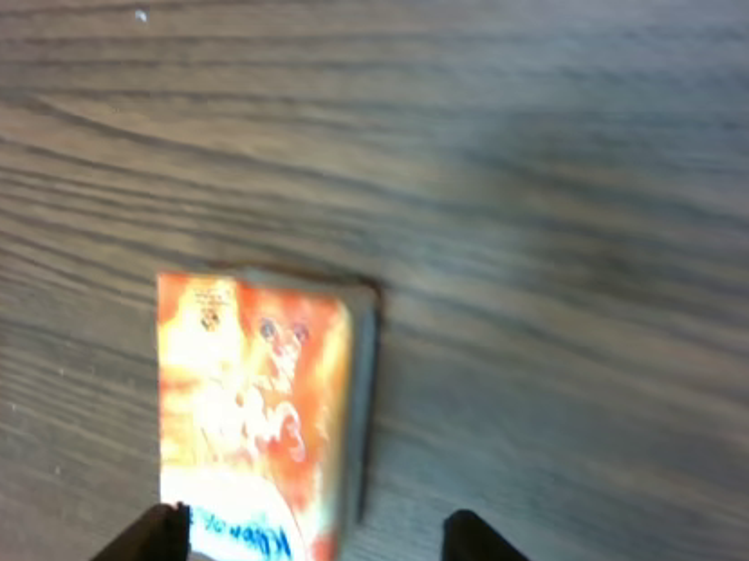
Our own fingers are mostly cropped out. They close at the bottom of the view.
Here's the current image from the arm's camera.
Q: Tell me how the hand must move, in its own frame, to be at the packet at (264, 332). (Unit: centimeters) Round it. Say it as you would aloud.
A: one centimetre left, one centimetre up and five centimetres forward
